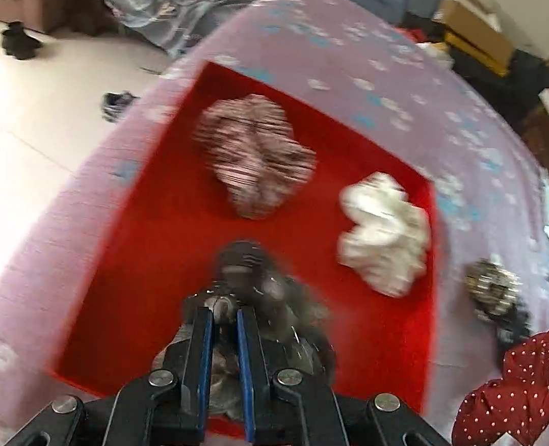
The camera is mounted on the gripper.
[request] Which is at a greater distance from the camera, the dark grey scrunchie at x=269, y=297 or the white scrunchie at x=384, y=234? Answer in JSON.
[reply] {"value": "white scrunchie"}
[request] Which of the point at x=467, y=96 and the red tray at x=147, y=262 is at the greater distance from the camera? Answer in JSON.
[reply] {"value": "point at x=467, y=96"}
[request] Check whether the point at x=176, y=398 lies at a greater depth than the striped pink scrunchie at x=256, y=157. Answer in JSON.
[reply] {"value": false}
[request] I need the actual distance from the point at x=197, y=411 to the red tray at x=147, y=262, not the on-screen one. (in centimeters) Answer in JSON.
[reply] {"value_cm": 13}
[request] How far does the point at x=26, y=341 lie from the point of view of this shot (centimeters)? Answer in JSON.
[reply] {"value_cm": 13}
